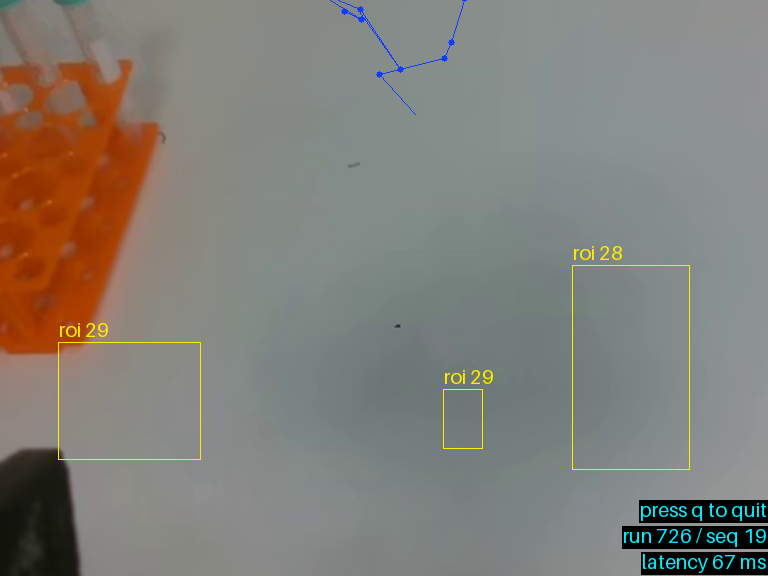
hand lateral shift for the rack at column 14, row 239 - Left 19.4 centimeters.
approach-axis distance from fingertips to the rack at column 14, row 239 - 34.2 centimeters.
